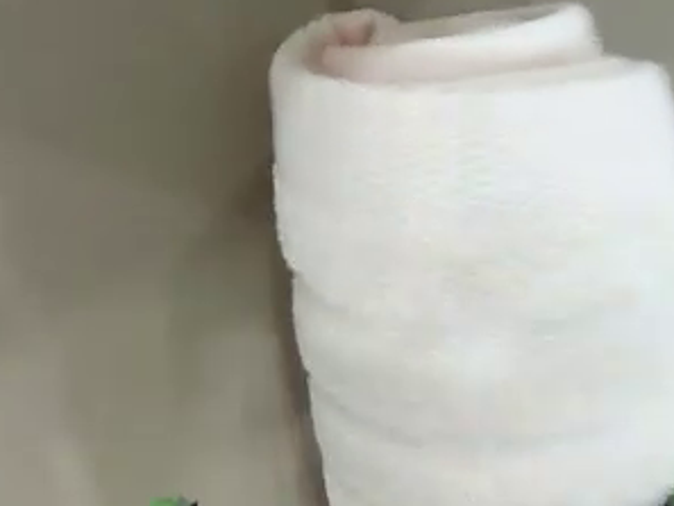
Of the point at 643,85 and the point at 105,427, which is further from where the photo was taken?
the point at 105,427

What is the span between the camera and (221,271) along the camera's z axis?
0.165m

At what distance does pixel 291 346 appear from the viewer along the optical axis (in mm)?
174

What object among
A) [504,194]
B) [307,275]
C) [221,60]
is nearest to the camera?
[504,194]

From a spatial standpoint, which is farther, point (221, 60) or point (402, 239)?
point (221, 60)

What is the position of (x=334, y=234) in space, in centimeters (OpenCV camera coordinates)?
(0.0, -0.3, 12.7)

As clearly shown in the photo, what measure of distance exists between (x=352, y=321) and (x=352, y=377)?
0.035 feet

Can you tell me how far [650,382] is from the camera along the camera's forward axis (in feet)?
0.416

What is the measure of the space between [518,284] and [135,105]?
0.265 ft

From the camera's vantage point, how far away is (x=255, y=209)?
166 mm

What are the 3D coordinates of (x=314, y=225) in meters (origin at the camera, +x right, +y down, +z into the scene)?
(-0.004, -0.004, 0.129)

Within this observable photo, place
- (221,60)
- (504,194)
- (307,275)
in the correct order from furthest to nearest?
(221,60), (307,275), (504,194)

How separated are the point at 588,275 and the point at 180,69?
3.38 inches

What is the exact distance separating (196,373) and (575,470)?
0.080 m

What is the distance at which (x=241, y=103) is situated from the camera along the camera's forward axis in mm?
161

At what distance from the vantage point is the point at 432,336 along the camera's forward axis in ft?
0.405

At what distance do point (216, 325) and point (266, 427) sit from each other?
2.6cm

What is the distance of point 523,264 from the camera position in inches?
4.62

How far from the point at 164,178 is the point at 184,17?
31mm

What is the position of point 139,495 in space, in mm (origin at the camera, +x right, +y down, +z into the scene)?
(-43, 51, 168)

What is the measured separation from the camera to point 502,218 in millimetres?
115

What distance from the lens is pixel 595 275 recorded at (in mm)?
119
